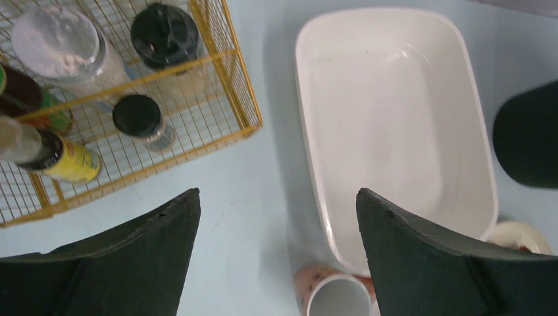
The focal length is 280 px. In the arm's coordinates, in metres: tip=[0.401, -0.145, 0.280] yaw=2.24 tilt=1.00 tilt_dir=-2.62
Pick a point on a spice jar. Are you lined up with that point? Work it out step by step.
Spice jar: pixel (138, 118)
Spot straight below the gripper: (239, 192)
Error right in the picture ≈ -0.103 m
Error up in the picture ≈ 0.068 m
Picture right, in the arm's axes = (cos(yaw), sin(yaw)) = (cos(2.24), sin(2.24)) = (-0.620, 0.784)
Picture up, in the arm's axes = (-sin(yaw), cos(yaw)) = (-0.784, -0.620)
Move = error right × picture right + error up × picture up = -0.103 × (-0.620, 0.784) + 0.068 × (-0.784, -0.620) = (0.011, -0.123) m
New position = tip + move = (0.401, -0.145) + (0.011, -0.123) = (0.412, -0.268) m
Distance to move = √(0.011² + (-0.123)²) = 0.123 m
Lined up (within 0.02 m)? 0.123 ≥ 0.02, so no
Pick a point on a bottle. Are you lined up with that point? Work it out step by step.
Bottle: pixel (45, 154)
Spot straight below the gripper: (239, 192)
Error right in the picture ≈ -0.167 m
Error up in the picture ≈ 0.032 m
Picture right, in the arm's axes = (cos(yaw), sin(yaw)) = (cos(2.24), sin(2.24)) = (-0.620, 0.784)
Picture up, in the arm's axes = (-sin(yaw), cos(yaw)) = (-0.784, -0.620)
Move = error right × picture right + error up × picture up = -0.167 × (-0.620, 0.784) + 0.032 × (-0.784, -0.620) = (0.078, -0.151) m
New position = tip + move = (0.401, -0.145) + (0.078, -0.151) = (0.479, -0.296) m
Distance to move = √(0.078² + (-0.151)²) = 0.170 m
Lined up (within 0.02 m)? 0.170 ≥ 0.02, so no
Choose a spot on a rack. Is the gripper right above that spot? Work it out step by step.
Rack: pixel (210, 110)
Spot straight below the gripper: (239, 192)
Error right in the picture ≈ -0.043 m
Error up in the picture ≈ 0.117 m
Picture right, in the arm's axes = (cos(yaw), sin(yaw)) = (cos(2.24), sin(2.24)) = (-0.620, 0.784)
Picture up, in the arm's axes = (-sin(yaw), cos(yaw)) = (-0.784, -0.620)
Move = error right × picture right + error up × picture up = -0.043 × (-0.620, 0.784) + 0.117 × (-0.784, -0.620) = (-0.065, -0.106) m
New position = tip + move = (0.401, -0.145) + (-0.065, -0.106) = (0.336, -0.251) m
Distance to move = √((-0.065)² + (-0.106)²) = 0.124 m
Lined up (within 0.02 m)? 0.124 ≥ 0.02, so no
